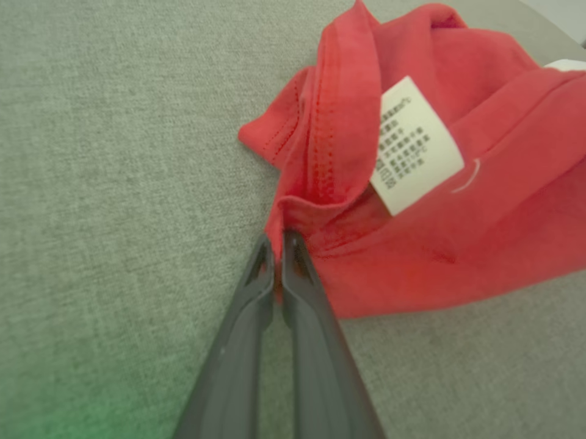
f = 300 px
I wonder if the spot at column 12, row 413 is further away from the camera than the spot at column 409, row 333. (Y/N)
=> N
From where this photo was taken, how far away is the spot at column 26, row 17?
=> 4.9 inches
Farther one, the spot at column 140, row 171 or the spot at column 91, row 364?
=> the spot at column 140, row 171
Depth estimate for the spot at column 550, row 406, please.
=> 5.0 inches
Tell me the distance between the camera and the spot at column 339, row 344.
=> 2.6 inches
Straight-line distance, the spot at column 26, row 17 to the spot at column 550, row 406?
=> 11.5 inches
